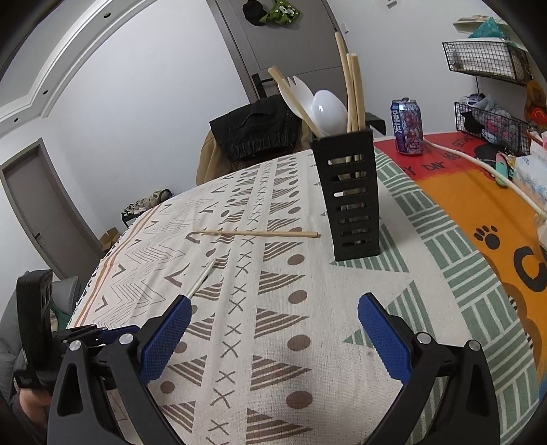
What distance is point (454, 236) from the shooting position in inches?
6.20

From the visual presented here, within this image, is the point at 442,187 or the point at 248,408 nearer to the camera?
the point at 248,408

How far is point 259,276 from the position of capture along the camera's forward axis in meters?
0.221

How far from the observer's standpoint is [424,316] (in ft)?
0.405

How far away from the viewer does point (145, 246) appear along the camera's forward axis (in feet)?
1.234

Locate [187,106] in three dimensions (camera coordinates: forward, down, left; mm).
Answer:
(1392, -1055, 710)

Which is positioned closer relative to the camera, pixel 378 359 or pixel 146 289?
pixel 378 359

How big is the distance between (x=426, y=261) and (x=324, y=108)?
0.552 ft

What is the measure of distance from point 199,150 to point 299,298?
1782 mm

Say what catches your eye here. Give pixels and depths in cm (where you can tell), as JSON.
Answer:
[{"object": "drink can", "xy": [408, 126], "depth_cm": 30.1}, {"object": "white cable", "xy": [485, 168]}, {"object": "chopstick", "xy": [260, 233], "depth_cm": 27.5}, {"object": "holder", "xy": [351, 198], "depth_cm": 15.8}]

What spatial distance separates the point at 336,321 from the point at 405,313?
0.057 metres

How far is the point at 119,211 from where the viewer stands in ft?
6.468

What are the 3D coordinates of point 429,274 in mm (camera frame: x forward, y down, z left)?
(148, 35, -140)

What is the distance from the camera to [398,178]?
0.259 m

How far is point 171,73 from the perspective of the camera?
119.0cm

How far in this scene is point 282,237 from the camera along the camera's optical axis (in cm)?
25.9

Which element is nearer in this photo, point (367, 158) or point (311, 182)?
point (367, 158)

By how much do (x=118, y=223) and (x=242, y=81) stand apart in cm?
210.2
